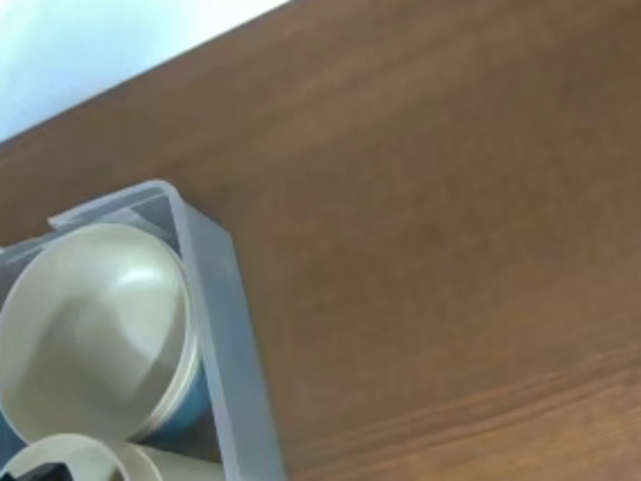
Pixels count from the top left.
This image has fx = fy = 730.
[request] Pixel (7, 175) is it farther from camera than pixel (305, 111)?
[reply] Yes.
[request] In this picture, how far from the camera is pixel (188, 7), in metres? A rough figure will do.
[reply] 0.67 m.
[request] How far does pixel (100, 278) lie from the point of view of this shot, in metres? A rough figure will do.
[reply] 0.61 m.
